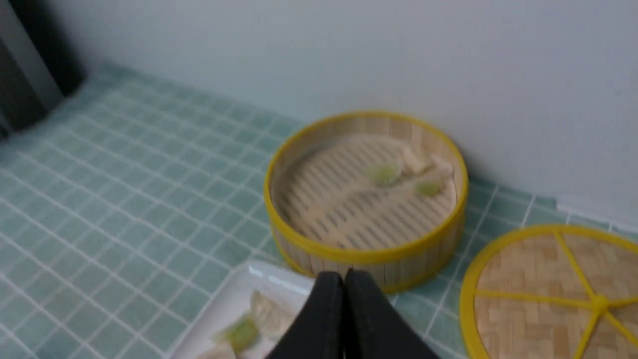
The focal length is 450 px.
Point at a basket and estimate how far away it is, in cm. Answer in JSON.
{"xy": [366, 254], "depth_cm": 48.2}
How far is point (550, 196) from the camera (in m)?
0.614
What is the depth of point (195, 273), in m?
0.533
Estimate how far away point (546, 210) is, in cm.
60.4
